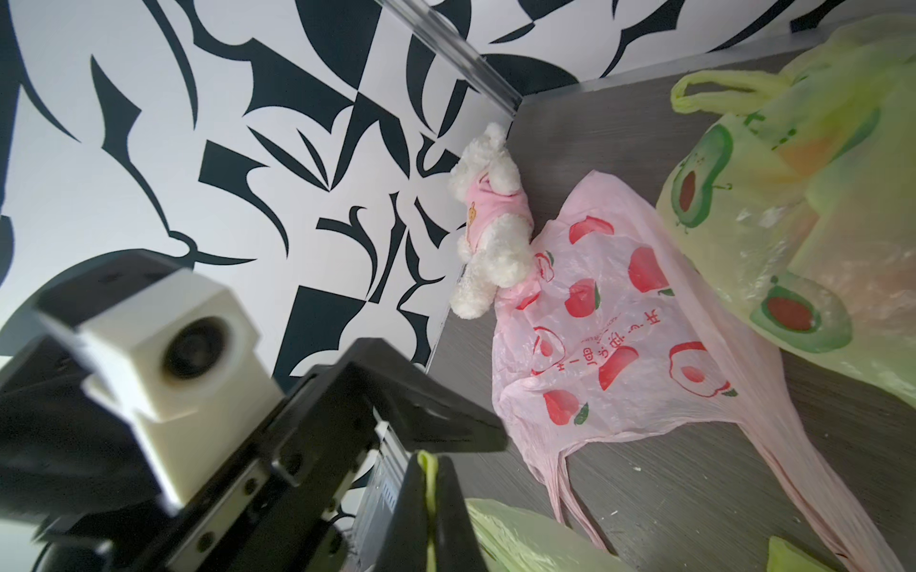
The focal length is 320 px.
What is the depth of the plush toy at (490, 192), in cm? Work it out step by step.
Actual size ≈ 28.7 cm
Opposite edges: (490, 124), (492, 301)
Size in the image = √((492 - 490)² + (301 - 124)²) = 177 px
Depth = focal length · actual size / size in the image = 320 · 28.7 / 177 = 51.9 cm
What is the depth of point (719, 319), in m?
0.286
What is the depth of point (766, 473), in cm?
28.7
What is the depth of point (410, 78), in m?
0.575
